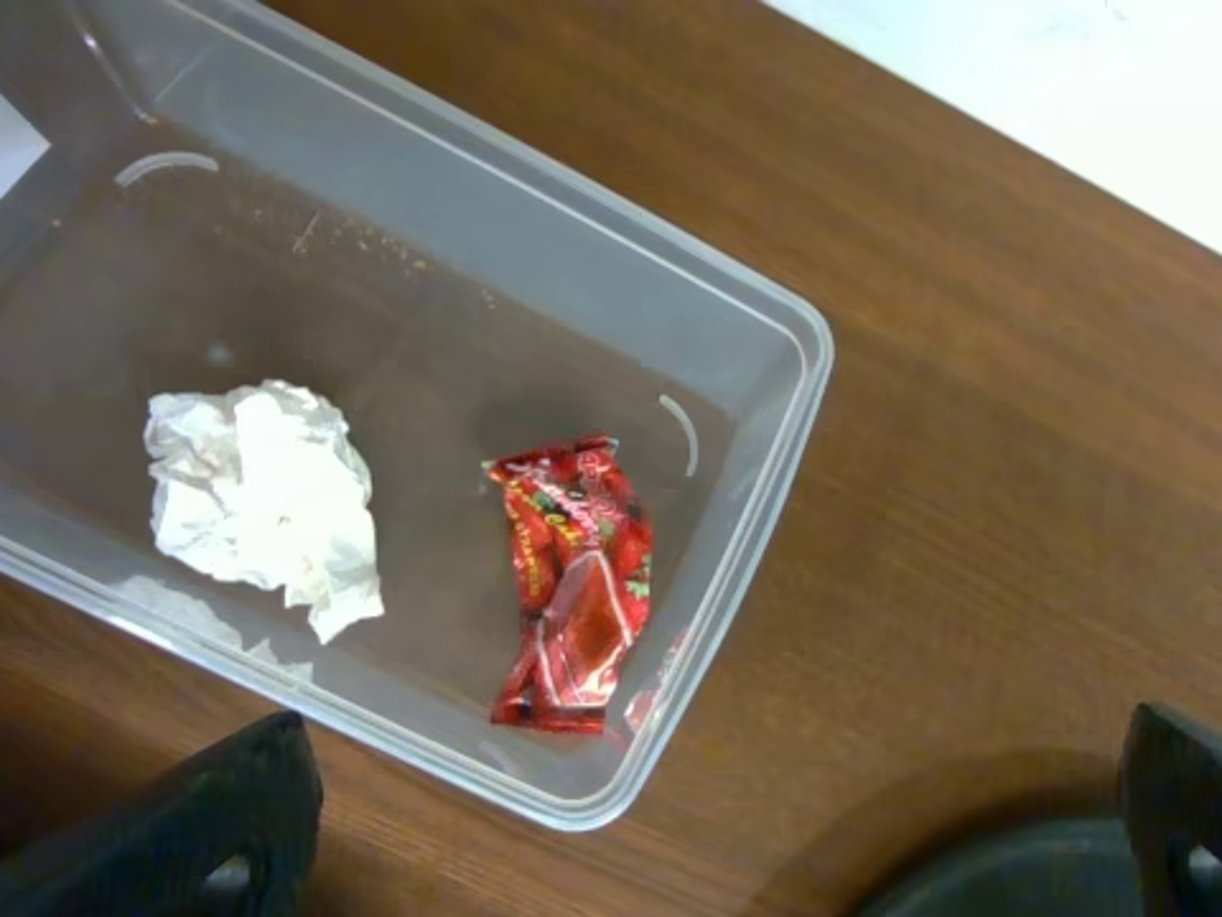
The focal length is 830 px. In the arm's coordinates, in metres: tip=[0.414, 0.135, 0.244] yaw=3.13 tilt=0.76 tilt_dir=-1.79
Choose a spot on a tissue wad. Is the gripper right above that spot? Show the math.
Tissue wad: at (260, 520)
Going straight down, the gripper lands at: (604, 715)
Offset right in the image ≈ -0.127 m
Offset up in the image ≈ 0.066 m
Image right, in the arm's axes = (cos(yaw), sin(yaw)) = (cos(3.13), sin(3.13)) = (-1.000, 0.012)
Image up, in the arm's axes = (-sin(yaw), cos(yaw)) = (-0.012, -1.000)
Move = offset right * image right + offset up * image up = -0.127 * (-1.000, 0.012) + 0.066 * (-0.012, -1.000) = (0.126, -0.068) m
Target = tip + move = (0.414, 0.135) + (0.126, -0.068) = (0.540, 0.067) m
Length of the move = sqrt(0.126^2 + (-0.068)^2) = 0.143 m
Lined up (within 0.02 m)? 0.143 >= 0.02, so no
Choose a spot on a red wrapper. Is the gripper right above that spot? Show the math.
Red wrapper: at (584, 536)
Going straight down, the gripper lands at: (604, 715)
Offset right in the image ≈ -0.012 m
Offset up in the image ≈ 0.067 m
Image right, in the arm's axes = (cos(yaw), sin(yaw)) = (cos(3.13), sin(3.13)) = (-1.000, 0.012)
Image up, in the arm's axes = (-sin(yaw), cos(yaw)) = (-0.012, -1.000)
Move = offset right * image right + offset up * image up = -0.012 * (-1.000, 0.012) + 0.067 * (-0.012, -1.000) = (0.011, -0.067) m
Target = tip + move = (0.414, 0.135) + (0.011, -0.067) = (0.425, 0.068) m
Length of the move = sqrt(0.011^2 + (-0.067)^2) = 0.068 m
Lined up (within 0.02 m)? 0.068 >= 0.02, so no
